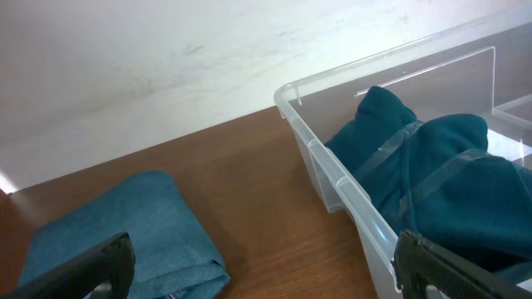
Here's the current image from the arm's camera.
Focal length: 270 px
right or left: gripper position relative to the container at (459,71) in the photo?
left
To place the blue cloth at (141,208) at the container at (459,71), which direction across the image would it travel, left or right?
right
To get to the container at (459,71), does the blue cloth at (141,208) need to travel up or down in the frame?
up
